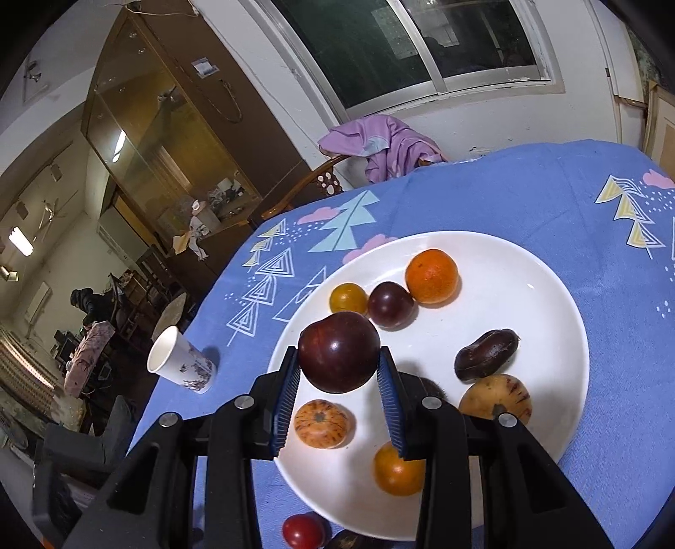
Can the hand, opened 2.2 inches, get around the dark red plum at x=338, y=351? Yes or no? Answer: yes
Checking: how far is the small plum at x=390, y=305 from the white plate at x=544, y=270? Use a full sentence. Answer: As the crow flies, the small plum at x=390, y=305 to the white plate at x=544, y=270 is 13 centimeters.
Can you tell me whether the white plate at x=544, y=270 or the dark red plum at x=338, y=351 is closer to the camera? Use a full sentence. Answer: Comparing the white plate at x=544, y=270 and the dark red plum at x=338, y=351, the smaller distance from the camera belongs to the dark red plum.
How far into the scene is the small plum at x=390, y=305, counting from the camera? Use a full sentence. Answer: The small plum at x=390, y=305 sits 21 centimeters from the camera.
